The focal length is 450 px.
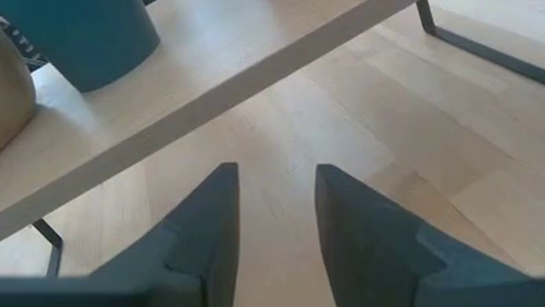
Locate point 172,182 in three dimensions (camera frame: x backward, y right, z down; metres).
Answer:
(-0.408, -0.092, 0.026)

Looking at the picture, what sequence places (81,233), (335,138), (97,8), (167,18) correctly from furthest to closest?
(81,233) > (335,138) > (167,18) > (97,8)

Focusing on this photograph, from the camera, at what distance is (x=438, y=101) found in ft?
1.115

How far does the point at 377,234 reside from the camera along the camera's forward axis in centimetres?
7.5

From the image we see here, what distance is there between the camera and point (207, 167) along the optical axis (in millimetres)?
405

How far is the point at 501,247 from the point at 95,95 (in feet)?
0.723

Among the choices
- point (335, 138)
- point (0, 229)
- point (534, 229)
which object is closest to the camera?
point (0, 229)

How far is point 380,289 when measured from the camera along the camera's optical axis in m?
0.075

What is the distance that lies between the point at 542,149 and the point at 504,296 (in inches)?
10.22

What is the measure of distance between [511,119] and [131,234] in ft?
0.973

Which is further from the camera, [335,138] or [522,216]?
[335,138]

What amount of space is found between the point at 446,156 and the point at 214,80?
18.4cm

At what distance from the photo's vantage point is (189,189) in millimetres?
390

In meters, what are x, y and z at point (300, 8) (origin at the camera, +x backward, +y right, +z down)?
(-0.194, 0.012, -0.064)

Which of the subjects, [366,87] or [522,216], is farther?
[366,87]

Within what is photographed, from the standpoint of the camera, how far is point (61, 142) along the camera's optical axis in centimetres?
19.4

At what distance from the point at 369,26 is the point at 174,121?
85 mm

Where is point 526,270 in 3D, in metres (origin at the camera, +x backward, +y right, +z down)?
(-0.224, 0.119, 0.055)

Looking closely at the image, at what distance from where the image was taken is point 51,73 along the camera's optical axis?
0.969ft

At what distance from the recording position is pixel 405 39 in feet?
1.390

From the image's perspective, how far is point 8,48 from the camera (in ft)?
0.757

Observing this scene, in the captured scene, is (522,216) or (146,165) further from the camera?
(146,165)

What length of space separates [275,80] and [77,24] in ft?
0.347
